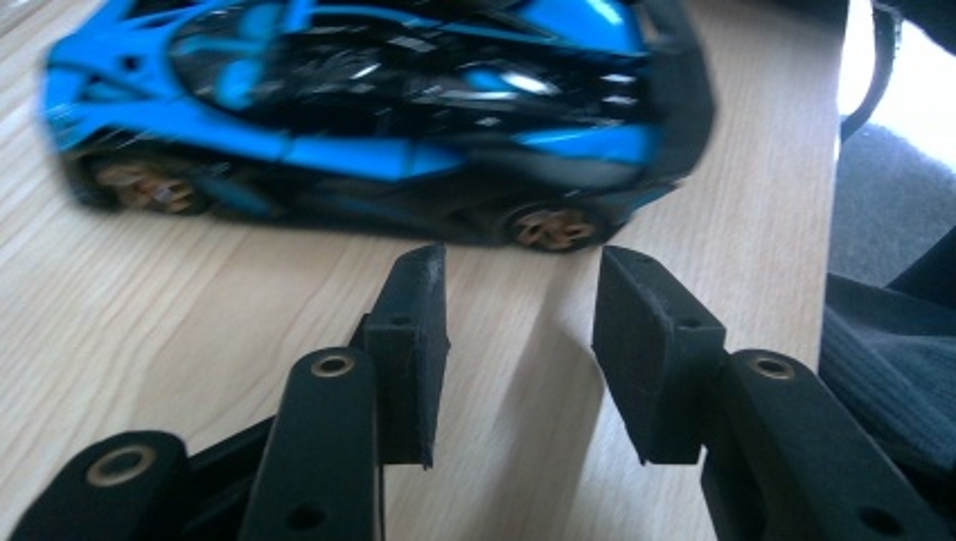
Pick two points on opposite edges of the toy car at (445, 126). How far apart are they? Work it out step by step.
Physical size ≈ 14.1 cm
Opposite edges: (50, 126), (709, 126)
Size in the image = 709 - 50 = 659 px
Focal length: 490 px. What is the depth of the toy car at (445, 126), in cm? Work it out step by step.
Depth = focal length * physical size / size in the image = 490 * 14.1 / 659 = 10.5 cm
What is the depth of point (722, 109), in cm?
14.9
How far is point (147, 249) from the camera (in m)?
0.113
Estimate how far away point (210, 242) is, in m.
0.115
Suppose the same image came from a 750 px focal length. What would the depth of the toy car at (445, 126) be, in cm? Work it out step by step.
Depth = focal length * physical size / size in the image = 750 * 14.1 / 659 = 16.0 cm
